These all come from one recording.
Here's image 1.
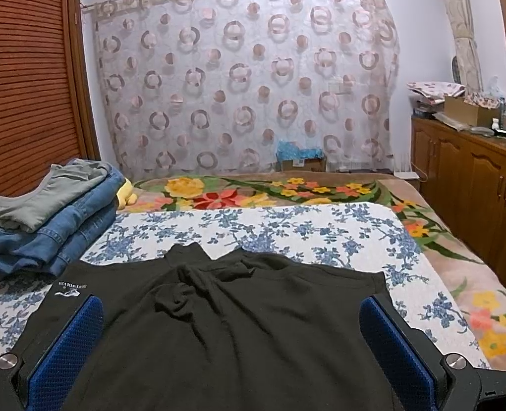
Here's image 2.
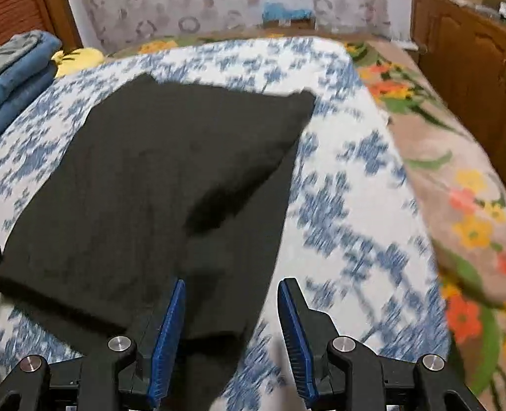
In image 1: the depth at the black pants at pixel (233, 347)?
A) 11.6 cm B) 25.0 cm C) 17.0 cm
B
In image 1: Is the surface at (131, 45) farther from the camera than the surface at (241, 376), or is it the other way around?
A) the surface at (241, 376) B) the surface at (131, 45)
B
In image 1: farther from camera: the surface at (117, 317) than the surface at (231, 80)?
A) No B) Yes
A
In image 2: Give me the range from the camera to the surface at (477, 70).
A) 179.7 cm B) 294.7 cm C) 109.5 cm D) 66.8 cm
C
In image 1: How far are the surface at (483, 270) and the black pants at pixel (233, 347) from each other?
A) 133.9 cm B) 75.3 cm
B
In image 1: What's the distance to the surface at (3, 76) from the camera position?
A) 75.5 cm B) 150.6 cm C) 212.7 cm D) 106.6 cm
A
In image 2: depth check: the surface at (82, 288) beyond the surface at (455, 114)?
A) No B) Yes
A
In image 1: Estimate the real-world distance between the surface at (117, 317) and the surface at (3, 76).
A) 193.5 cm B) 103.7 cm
B
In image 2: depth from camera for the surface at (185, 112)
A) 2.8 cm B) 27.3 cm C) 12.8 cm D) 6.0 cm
B
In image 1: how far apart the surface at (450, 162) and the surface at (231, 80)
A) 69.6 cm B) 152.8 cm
B
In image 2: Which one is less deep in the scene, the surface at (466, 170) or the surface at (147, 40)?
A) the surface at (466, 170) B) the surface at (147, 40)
A
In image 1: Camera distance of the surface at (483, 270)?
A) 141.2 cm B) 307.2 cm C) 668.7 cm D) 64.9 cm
D
